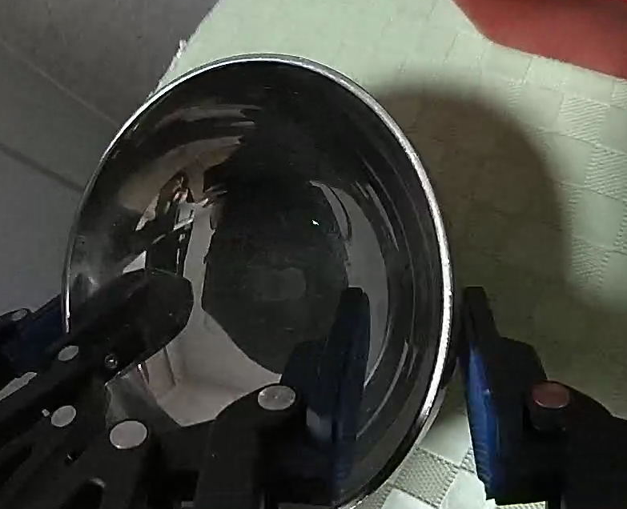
measured depth of the point at (523, 419): 2.8 inches.
camera-to-point at (267, 407) distance: 3.1 inches.
spatial distance the point at (347, 263) to the point at (267, 407): 3.1 inches.
the point at (548, 189) distance from lens: 5.1 inches.
